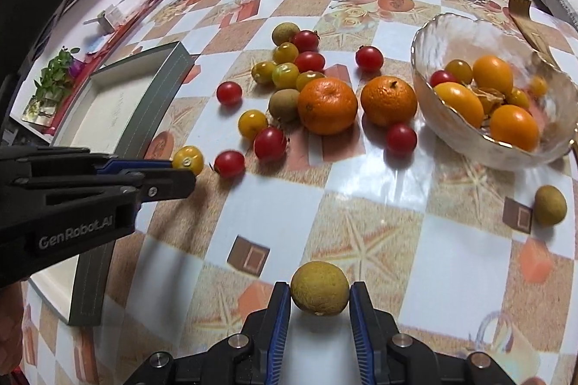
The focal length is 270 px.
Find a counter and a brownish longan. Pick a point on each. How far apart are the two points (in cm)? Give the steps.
Counter: at (412, 232), depth ≈ 15.1 cm
Brownish longan: at (319, 288), depth ≈ 11.6 cm
Gap across the image ≈ 6.0 cm
Depth gap = 15.1 − 11.6 = 3.5 cm
Straight-line distance = √(gap across the image² + depth gap²) = √(6.0² + 3.5²) = 6.9 cm
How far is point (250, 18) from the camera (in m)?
0.248
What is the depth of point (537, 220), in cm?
13.7
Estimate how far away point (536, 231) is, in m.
0.135
